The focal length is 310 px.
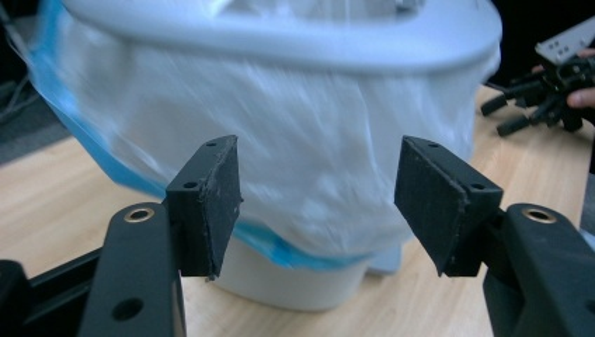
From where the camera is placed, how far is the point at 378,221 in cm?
13.7

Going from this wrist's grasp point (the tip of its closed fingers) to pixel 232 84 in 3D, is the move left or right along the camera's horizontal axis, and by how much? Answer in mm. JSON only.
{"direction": "left", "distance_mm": 29}

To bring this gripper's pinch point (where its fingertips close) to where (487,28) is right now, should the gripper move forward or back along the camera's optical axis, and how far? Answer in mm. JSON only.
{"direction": "forward", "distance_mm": 20}

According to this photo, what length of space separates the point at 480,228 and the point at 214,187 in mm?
67

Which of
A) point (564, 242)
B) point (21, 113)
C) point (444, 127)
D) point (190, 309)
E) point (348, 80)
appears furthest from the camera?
point (21, 113)

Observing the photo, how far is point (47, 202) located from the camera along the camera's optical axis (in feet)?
1.159

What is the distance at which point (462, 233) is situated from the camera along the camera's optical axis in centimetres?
7.2

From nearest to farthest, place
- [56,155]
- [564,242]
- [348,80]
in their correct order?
[564,242] → [348,80] → [56,155]

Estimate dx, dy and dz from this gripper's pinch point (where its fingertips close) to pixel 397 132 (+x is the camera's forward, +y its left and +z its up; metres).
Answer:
(0.010, -0.034, 0.009)

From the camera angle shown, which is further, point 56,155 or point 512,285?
point 56,155

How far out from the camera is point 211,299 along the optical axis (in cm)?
28.3

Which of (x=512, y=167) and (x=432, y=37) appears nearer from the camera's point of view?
(x=432, y=37)

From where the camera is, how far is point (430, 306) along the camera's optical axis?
0.288 m

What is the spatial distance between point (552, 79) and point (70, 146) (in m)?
0.701

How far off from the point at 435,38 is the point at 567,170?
18.81 inches

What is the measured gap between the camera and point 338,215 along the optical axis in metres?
0.134

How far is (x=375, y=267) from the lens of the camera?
0.927ft

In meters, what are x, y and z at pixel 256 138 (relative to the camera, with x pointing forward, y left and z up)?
(0.120, 0.016, 0.012)

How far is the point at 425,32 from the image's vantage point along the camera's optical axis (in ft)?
0.366

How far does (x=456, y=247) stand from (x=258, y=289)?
225mm

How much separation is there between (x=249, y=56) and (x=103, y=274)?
8.0 cm

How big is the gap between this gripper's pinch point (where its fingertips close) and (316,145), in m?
0.012

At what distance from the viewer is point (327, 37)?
0.335ft

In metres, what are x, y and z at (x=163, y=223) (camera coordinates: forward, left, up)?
(0.069, 0.031, -0.013)

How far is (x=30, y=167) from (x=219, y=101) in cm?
42.1

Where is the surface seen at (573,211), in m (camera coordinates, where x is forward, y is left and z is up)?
(0.383, -0.349, -0.054)
